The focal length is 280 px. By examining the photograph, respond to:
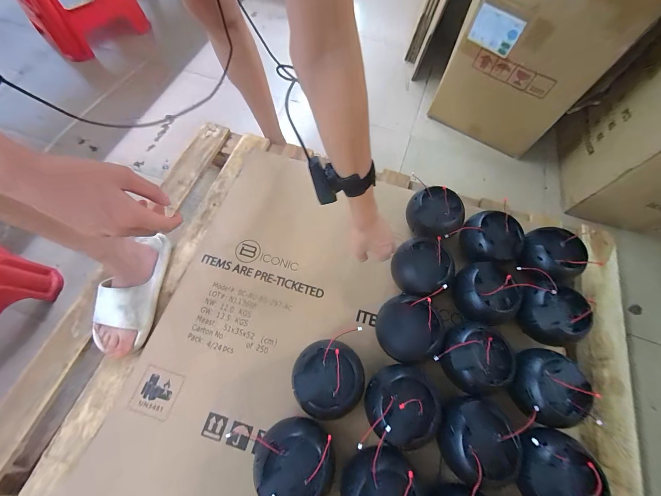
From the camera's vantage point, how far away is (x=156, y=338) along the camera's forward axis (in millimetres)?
584

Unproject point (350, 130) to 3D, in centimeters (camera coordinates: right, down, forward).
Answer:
(2.3, -13.9, 32.9)

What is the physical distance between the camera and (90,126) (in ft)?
2.855

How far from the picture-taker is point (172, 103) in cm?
104.7

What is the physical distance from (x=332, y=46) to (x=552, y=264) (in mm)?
639

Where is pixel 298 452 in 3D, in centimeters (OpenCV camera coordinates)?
(-5.1, 33.1, 44.9)

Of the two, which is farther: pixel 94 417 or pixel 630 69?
pixel 630 69

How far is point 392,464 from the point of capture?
1.459 ft

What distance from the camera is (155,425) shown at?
0.518m

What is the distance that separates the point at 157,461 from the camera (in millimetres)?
498

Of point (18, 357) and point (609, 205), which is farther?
point (609, 205)

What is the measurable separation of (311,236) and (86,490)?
616 millimetres

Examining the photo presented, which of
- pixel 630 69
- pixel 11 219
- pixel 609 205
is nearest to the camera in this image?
pixel 11 219

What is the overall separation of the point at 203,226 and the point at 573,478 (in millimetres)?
863

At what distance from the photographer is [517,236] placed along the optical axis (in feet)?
2.071

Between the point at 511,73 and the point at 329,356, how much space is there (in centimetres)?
95.8

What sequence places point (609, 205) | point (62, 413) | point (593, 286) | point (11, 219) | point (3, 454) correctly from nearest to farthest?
1. point (11, 219)
2. point (3, 454)
3. point (62, 413)
4. point (593, 286)
5. point (609, 205)

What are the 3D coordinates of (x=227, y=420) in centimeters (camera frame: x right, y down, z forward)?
(-19.4, 32.5, 52.4)

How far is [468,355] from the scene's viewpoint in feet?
1.705

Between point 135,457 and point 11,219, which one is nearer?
point 11,219

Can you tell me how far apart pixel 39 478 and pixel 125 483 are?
14.7cm

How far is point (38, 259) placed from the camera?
762mm

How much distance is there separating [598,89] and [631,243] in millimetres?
491
